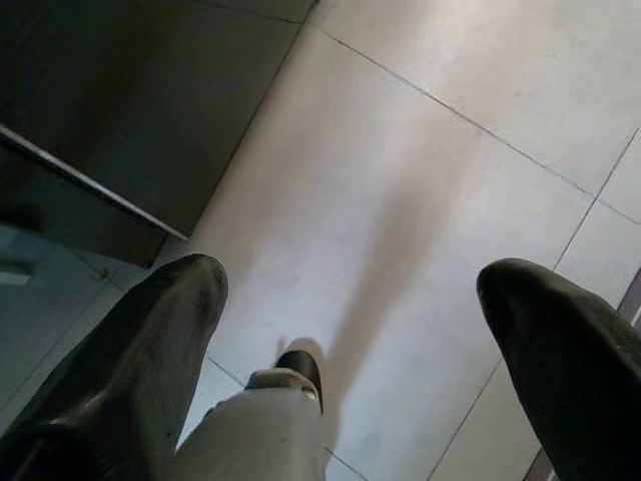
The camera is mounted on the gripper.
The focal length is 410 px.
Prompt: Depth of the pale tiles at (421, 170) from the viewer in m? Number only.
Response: 0.659

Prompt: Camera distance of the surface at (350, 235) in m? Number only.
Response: 0.644

